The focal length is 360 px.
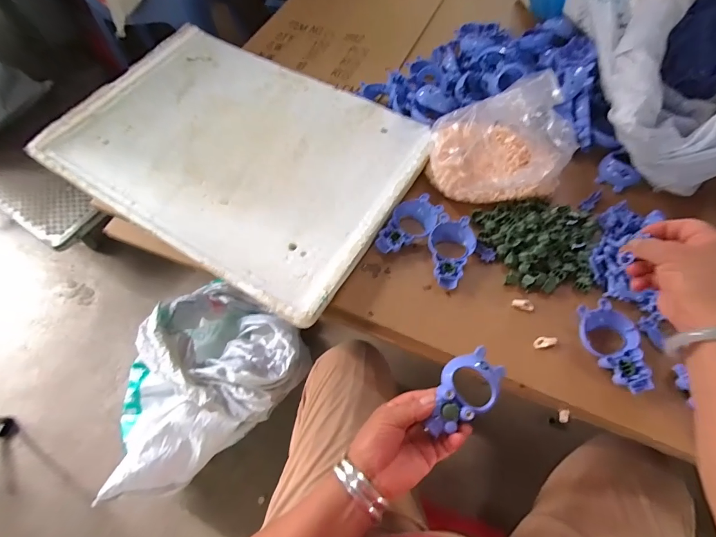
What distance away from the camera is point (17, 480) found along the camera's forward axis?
32.69 inches

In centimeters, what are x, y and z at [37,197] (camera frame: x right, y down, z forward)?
(-85.3, -18.8, 95.2)

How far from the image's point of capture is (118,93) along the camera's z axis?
2.048 feet

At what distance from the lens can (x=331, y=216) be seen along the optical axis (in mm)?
517

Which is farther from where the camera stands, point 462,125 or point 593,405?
point 462,125

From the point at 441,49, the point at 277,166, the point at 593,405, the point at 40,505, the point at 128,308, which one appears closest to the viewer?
the point at 593,405

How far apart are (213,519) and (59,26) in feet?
5.294

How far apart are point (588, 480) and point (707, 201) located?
0.426 m

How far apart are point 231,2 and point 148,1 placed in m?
0.516

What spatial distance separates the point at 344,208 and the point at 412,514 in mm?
395

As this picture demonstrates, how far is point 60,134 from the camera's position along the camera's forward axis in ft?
1.912

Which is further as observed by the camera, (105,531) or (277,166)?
(105,531)

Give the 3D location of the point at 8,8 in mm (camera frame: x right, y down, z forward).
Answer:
(-1077, -802, 1100)

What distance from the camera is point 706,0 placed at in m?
0.596

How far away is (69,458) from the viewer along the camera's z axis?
2.690 ft

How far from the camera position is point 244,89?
648 mm

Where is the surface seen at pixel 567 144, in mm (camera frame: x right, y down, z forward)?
(265, -157, 452)

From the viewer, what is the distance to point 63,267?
104.7 centimetres

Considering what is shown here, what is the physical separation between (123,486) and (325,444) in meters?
0.420

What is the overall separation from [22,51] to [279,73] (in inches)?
43.50

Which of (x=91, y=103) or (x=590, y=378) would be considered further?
(x=91, y=103)

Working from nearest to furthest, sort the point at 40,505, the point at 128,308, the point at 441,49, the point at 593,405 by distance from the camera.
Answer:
the point at 593,405 < the point at 441,49 < the point at 40,505 < the point at 128,308

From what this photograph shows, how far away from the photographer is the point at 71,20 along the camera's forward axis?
4.136 feet
